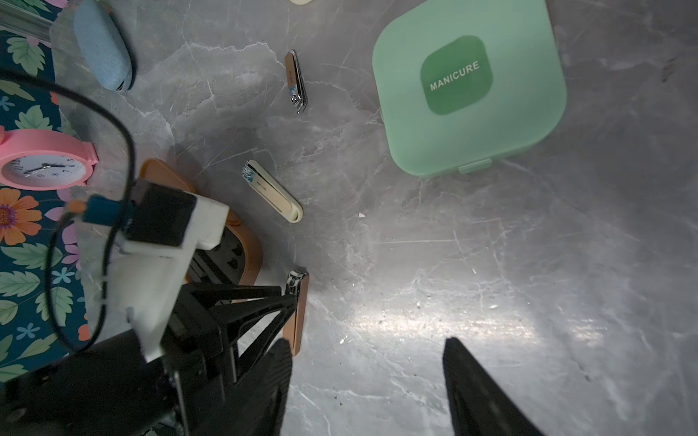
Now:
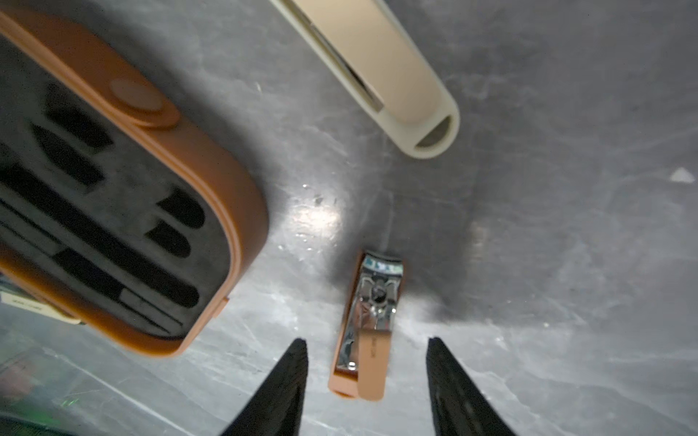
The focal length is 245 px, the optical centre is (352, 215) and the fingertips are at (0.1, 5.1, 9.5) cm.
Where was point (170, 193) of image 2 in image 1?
[236, 246]
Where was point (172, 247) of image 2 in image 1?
[233, 266]
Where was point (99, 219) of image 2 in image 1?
[215, 262]
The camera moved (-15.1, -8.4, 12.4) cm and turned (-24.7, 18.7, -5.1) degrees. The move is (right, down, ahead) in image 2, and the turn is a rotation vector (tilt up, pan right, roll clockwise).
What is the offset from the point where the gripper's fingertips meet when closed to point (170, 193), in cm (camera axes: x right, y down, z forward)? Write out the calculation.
Match in image 1: (236, 246)
Lens distortion: small, but non-square pixels can throw off triangulation
Depth ≈ 8.2 cm
Right of the camera = (x − centre x) × depth ÷ focal length = (170 − 352) × 8.2 ÷ 245 = -6.1 cm
Down from the camera = (y − centre y) × depth ÷ focal length = (193 − 215) × 8.2 ÷ 245 = -0.7 cm
Offset = (right, down, depth) − fingertips = (-6.1, -0.7, 8.2) − (0.1, 5.1, 9.5) = (-6.2, -5.8, -1.3) cm
If I closed now, would that point be between the fingertips? no
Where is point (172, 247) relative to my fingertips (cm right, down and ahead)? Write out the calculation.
Match in image 1: (233, 266)
Lens distortion: small, but non-square pixels can throw off triangulation
Depth ≈ 9.3 cm
Right of the camera = (x − centre x) × depth ÷ focal length = (172 − 352) × 9.3 ÷ 245 = -6.8 cm
Down from the camera = (y − centre y) × depth ÷ focal length = (247 − 215) × 9.3 ÷ 245 = 1.2 cm
Offset = (right, down, depth) − fingertips = (-6.8, 1.2, 9.3) − (0.1, 5.1, 9.5) = (-6.9, -3.9, -0.2) cm
If I closed now, would that point be between the fingertips? no
